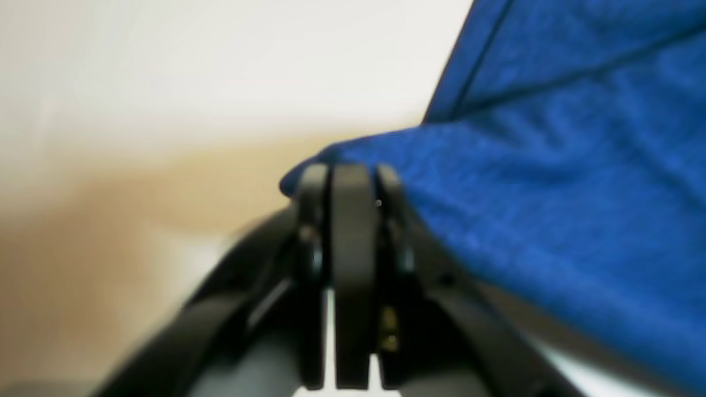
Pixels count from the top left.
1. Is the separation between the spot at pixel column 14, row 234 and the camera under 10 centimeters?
no
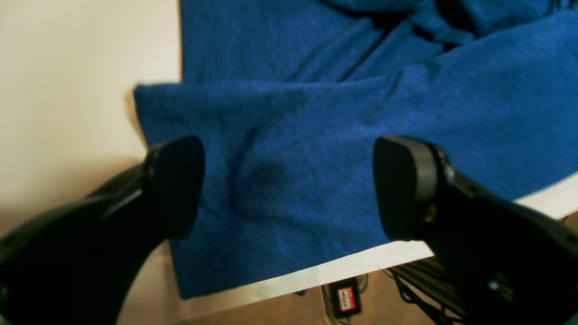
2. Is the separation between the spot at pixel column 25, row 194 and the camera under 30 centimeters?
yes
